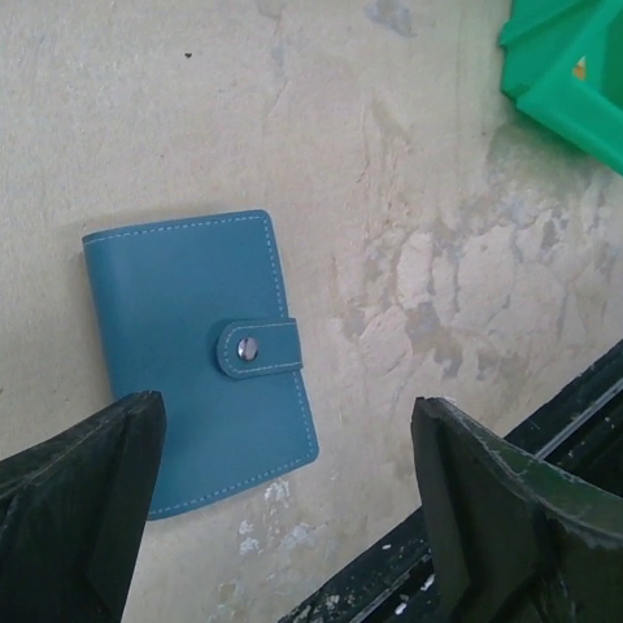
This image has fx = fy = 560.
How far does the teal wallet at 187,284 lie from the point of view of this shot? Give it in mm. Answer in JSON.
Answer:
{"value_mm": 206}
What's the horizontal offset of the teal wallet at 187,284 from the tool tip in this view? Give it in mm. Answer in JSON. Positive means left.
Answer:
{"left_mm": 40}
